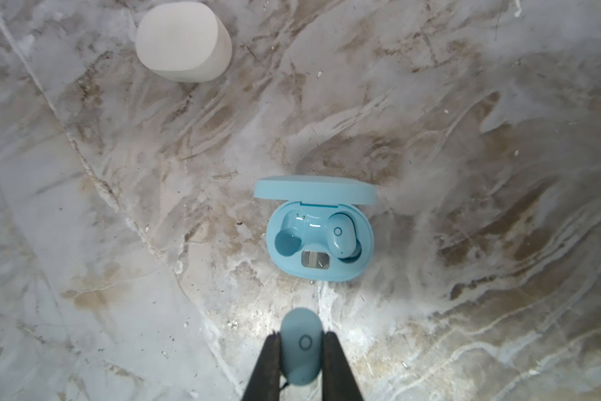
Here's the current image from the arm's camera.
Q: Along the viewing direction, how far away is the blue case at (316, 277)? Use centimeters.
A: 15.1 cm
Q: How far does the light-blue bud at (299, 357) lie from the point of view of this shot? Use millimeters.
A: 85 mm
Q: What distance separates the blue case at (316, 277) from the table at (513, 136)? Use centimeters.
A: 12.5 cm
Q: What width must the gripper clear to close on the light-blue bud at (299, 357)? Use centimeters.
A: 1.2 cm
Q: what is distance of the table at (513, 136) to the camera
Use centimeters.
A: 14.7 cm
